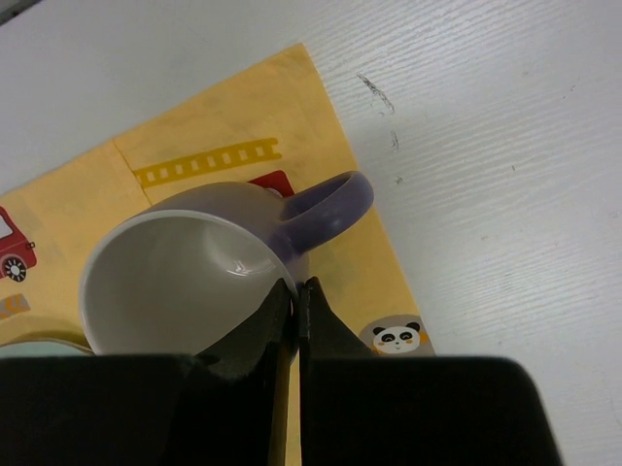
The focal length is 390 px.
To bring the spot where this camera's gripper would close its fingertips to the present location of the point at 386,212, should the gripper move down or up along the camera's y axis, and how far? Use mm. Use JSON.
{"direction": "up", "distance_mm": 33}

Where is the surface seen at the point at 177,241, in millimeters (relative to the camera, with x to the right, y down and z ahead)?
(-65, 3, 185)

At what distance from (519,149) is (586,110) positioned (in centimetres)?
3.8

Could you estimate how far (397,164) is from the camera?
221 millimetres

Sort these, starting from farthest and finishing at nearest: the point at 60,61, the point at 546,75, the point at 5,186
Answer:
1. the point at 5,186
2. the point at 60,61
3. the point at 546,75

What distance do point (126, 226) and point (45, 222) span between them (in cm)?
17.6

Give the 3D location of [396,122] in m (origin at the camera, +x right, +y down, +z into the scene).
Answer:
(0.047, -0.064, 0.215)

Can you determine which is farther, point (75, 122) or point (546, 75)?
point (75, 122)

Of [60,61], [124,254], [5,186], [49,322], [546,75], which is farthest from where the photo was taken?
[49,322]

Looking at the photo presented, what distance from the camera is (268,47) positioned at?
0.213 meters

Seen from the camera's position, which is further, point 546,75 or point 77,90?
point 77,90

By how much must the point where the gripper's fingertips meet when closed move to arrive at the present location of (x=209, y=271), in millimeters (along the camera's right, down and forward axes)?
(-49, 0, 54)

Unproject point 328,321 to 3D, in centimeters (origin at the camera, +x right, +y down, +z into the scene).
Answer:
(0.4, 2.2, 9.7)

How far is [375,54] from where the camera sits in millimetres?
207

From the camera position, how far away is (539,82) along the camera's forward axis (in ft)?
0.658

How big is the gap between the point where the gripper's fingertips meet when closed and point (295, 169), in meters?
0.100

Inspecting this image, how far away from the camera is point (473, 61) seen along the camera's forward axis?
0.202 m

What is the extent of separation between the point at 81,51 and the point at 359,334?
24.6 centimetres

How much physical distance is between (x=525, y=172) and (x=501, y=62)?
0.198ft

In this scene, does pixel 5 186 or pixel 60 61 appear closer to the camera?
pixel 60 61

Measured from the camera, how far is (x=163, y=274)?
181mm

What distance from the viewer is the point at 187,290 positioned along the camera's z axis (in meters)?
0.190

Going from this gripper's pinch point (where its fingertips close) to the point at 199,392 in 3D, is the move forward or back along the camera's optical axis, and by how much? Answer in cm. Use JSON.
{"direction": "back", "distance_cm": 11.3}

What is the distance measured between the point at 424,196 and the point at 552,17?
10.9 cm

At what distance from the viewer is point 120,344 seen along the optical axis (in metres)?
0.151

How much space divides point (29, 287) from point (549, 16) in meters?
0.371

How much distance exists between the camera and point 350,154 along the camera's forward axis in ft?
0.734
